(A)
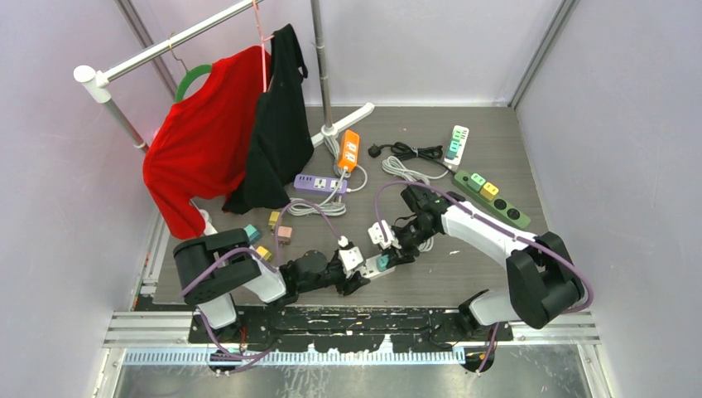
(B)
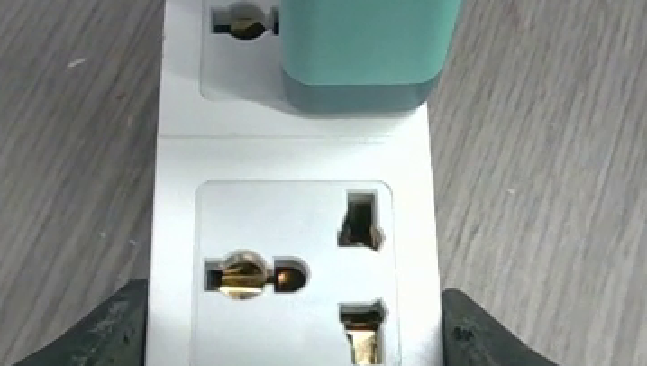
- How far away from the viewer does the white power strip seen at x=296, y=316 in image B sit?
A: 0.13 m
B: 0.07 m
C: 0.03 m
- A
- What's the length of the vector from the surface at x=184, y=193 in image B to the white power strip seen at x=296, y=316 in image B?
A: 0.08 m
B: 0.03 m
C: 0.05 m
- B
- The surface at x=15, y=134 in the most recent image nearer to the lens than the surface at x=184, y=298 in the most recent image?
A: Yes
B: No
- B
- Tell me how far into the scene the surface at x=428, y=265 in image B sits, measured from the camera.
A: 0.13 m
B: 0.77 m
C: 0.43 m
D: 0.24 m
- A
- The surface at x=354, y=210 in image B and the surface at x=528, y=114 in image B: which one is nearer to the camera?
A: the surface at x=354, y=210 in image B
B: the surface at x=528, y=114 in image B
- A
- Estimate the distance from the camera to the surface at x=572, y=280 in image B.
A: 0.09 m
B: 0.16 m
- B
